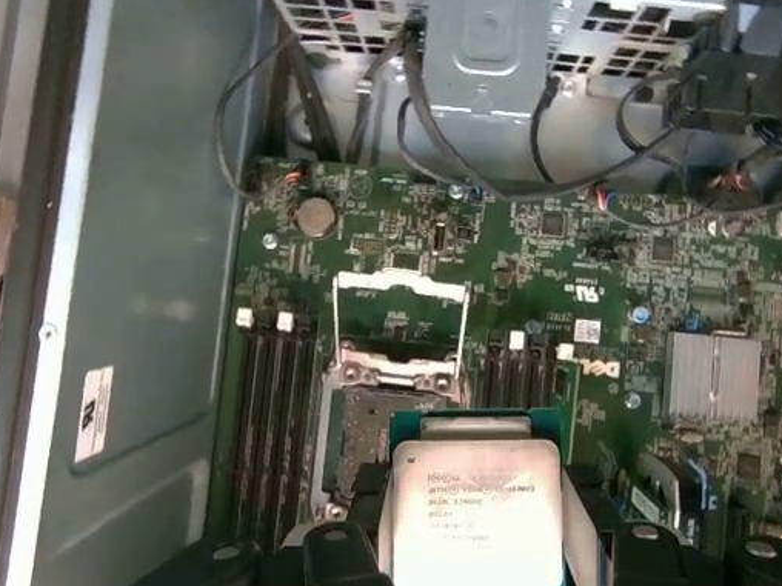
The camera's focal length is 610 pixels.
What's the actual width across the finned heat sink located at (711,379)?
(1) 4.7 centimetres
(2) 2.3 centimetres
1
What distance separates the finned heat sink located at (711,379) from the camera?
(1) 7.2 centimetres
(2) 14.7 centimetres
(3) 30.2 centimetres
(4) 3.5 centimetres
3
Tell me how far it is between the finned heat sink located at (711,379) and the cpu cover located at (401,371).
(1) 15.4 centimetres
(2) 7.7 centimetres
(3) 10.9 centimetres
1
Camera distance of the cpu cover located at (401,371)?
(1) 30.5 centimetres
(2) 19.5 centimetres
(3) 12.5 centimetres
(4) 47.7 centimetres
1
